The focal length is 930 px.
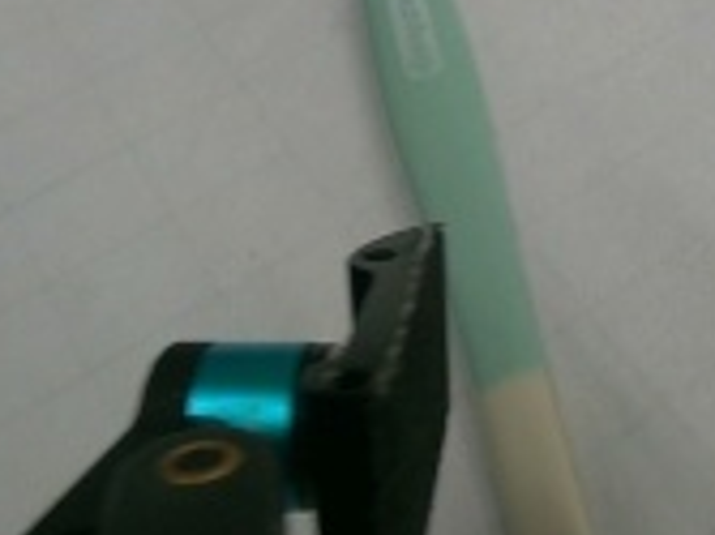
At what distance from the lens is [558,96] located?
0.175m

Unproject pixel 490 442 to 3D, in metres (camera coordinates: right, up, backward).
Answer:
(0.021, -0.027, -0.143)

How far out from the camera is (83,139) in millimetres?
189

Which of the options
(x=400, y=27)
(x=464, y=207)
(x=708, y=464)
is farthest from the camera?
(x=400, y=27)

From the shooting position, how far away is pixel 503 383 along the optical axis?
146 mm

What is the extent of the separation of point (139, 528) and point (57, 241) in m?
0.122

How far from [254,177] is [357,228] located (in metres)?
0.023

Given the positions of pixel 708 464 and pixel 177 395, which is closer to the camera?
pixel 177 395

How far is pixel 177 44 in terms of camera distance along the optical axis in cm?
19.8

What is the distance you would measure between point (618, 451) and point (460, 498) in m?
0.025

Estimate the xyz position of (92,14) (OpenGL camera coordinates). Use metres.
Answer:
(-0.054, 0.053, -0.206)

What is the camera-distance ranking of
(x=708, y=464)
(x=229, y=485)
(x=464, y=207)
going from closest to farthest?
(x=229, y=485) < (x=708, y=464) < (x=464, y=207)

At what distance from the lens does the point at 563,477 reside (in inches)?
5.38

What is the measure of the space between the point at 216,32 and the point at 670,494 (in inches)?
5.06

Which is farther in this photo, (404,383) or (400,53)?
(400,53)

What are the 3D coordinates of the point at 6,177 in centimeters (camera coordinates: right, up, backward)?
(-6.4, 1.7, -18.7)

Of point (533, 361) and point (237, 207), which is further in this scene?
point (237, 207)

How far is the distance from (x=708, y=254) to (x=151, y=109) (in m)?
0.110

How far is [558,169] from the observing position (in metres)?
0.166

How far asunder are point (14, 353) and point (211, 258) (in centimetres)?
3.5

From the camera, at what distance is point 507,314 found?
0.500ft

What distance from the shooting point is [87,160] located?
0.611 ft

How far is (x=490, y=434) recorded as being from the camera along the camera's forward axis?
143mm
